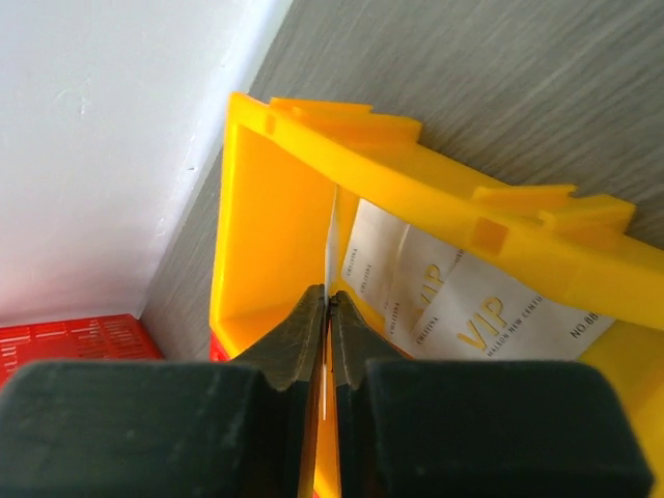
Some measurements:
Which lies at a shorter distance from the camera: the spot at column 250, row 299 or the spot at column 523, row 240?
The spot at column 523, row 240, it seems.
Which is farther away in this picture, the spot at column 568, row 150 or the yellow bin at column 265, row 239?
The yellow bin at column 265, row 239 is more distant.
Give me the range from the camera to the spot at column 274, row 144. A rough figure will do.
That's 17 centimeters.
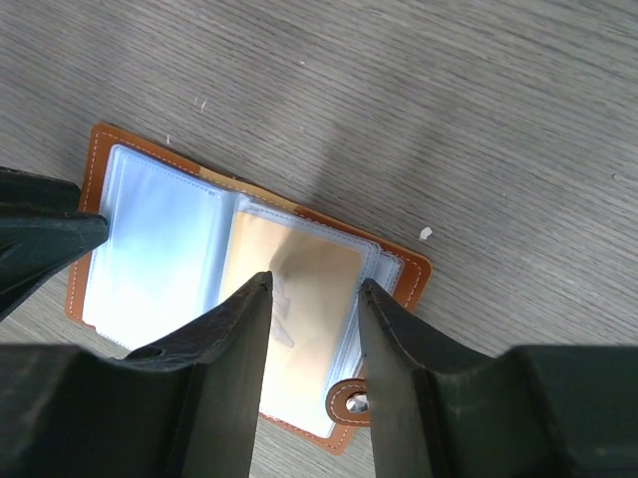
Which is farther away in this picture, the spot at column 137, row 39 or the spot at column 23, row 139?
The spot at column 23, row 139 is more distant.
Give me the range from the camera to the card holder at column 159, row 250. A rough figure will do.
That's 17 centimeters.
